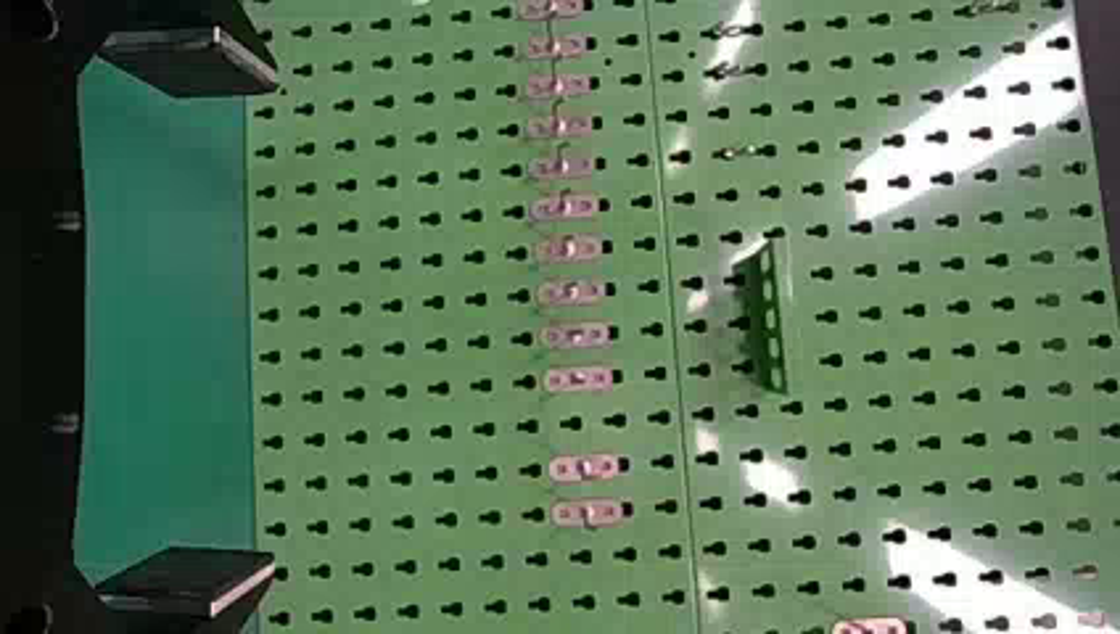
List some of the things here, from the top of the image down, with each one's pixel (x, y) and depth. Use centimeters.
1. small metal hook: [725, 70], 67.5 cm
2. small metal hook: [733, 151], 67.4 cm
3. green slotted bracket: [622, 315], 65.8 cm

